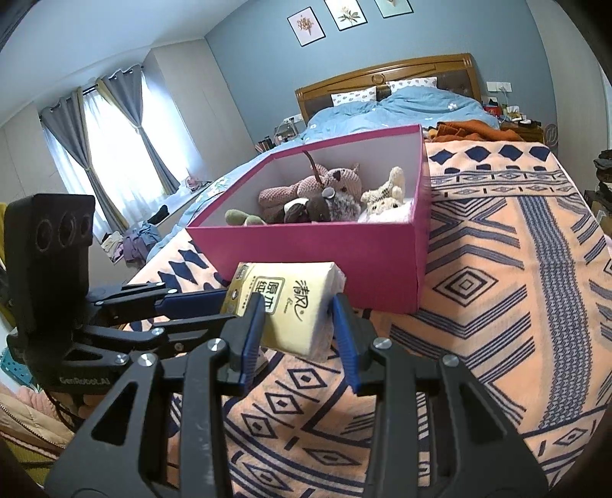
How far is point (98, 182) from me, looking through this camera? 167.2 cm
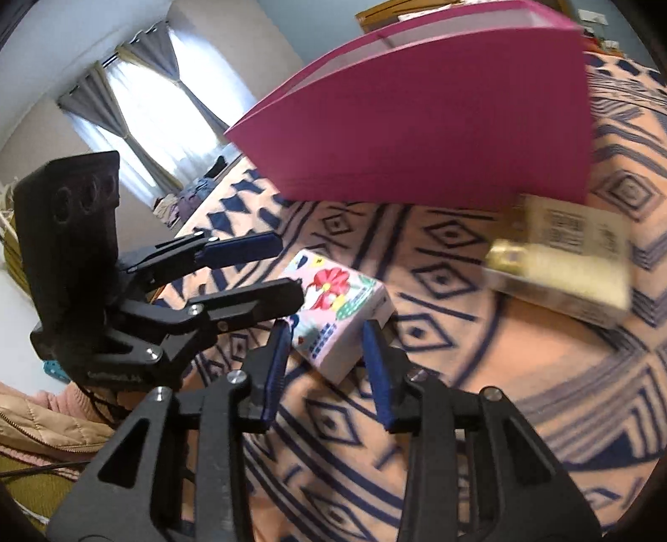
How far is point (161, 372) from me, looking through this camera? 8.0 cm
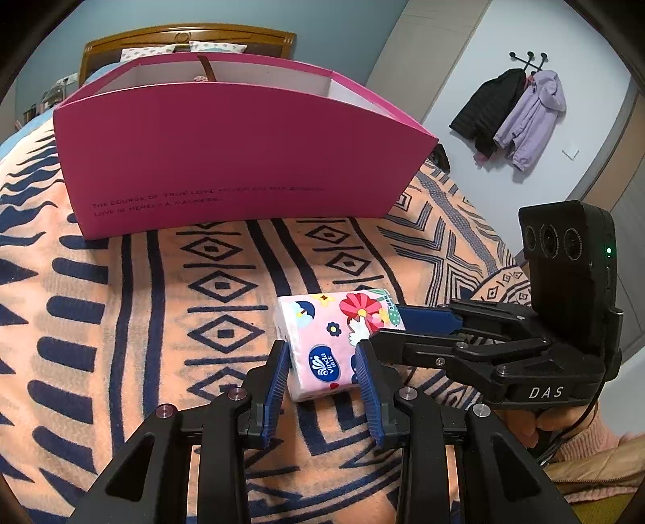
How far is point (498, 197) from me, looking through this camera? 114.0 cm
